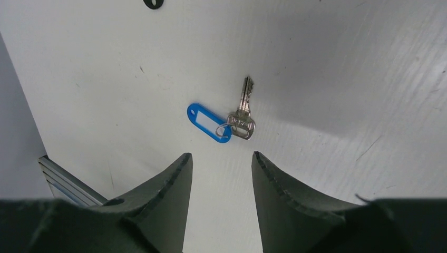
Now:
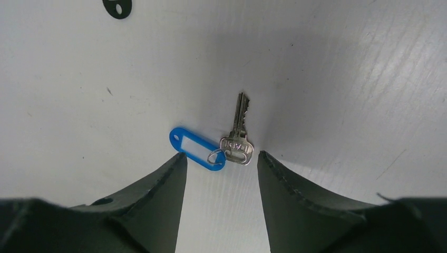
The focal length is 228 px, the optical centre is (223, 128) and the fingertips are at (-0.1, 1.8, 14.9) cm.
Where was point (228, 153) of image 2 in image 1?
[233, 129]
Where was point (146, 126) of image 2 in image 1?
[169, 100]
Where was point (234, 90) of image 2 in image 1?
[241, 75]
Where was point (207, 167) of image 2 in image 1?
[216, 139]
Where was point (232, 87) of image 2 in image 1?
[240, 72]
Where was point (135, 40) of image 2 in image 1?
[164, 27]
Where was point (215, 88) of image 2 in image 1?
[226, 71]
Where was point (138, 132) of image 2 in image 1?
[162, 105]
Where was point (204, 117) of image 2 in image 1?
[216, 95]
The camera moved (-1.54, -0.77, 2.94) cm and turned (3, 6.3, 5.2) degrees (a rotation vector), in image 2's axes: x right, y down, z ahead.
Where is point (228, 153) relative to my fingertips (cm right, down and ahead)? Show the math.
Same point in image 1: (233, 129)
Lens distortion: small
Corrected for the turn = (233, 129) rotated by (-3, -6.3, -5.2) degrees = (209, 141)
Shift in x = 209 − 228 = -19 px
Pixels from centre = 209 − 223 = -14 px
Depth = (focal length × move right − pixels from centre × move ahead) ÷ shift = (228 × (-1.54) − (-14) × 2.94) ÷ (-19) = (-351.12 − (-41.16)) ÷ (-19) = -309.96 ÷ (-19) = 16.3 cm
Right of the camera = (x − centre x) × depth ÷ focal length = (228 − 223) × 16.3 ÷ 228 = 0.4 cm
Down from the camera = (y − centre y) × depth ÷ focal length = (153 − 128) × 16.3 ÷ 228 = 1.8 cm
From the fingertips = (right, down, depth) − fingertips = (0.4, 1.8, 16.3) − (-0.1, 1.8, 14.9) = (0.5, 0.0, 1.4) cm
Would closing now pinch that exact spot? maybe
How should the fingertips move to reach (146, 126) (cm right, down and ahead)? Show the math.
Same point in image 1: (169, 100)
Lens distortion: small
Corrected for the turn = (169, 100) rotated by (-3, -6.3, -5.2) degrees = (140, 118)
Shift in y = 118 − 126 = -8 px, too small to triangulate
Depth ≈ 18.6 cm
Right of the camera = (x − centre x) × depth ÷ focal length = (146 − 223) × 18.6 ÷ 228 = -6.3 cm
Down from the camera = (y − centre y) × depth ÷ focal length = (126 − 128) × 18.6 ÷ 228 = -0.2 cm
From the fingertips = (right, down, depth) − fingertips = (-6.3, -0.2, 18.6) − (-0.1, 1.8, 14.9) = (-6.2, -2.0, 3.7) cm
Would closing now pinch that exact spot? no
